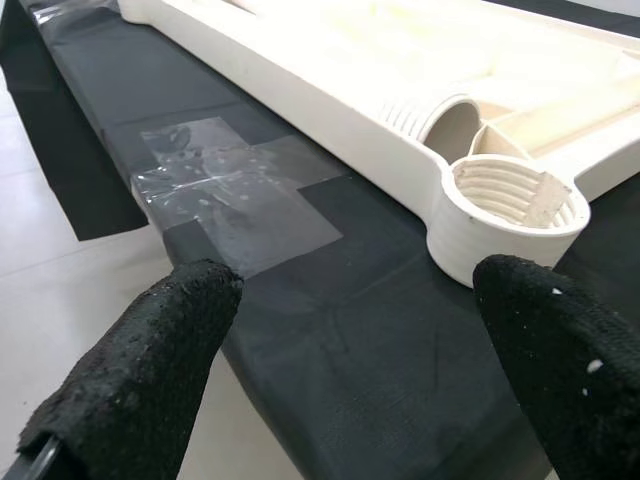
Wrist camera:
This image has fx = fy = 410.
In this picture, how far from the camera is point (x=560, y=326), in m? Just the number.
0.070
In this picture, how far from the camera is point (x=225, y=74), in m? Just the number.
0.369
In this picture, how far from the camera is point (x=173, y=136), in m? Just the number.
0.305
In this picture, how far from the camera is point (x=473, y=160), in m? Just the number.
0.194
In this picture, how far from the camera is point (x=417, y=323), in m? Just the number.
0.190
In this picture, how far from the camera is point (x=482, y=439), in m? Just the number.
0.153
